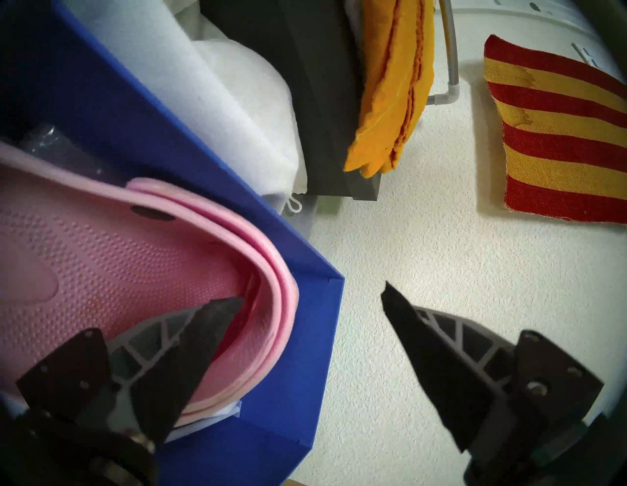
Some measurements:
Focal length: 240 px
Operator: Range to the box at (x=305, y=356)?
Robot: It's roughly 217 millimeters from the lens.
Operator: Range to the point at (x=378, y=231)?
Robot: It's roughly 314 millimeters from the lens.
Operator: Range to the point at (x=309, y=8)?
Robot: It's roughly 101 millimeters from the lens.
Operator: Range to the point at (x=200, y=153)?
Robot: It's roughly 62 millimeters from the lens.
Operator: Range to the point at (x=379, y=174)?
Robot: It's roughly 255 millimeters from the lens.
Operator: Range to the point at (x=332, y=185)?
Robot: It's roughly 258 millimeters from the lens.
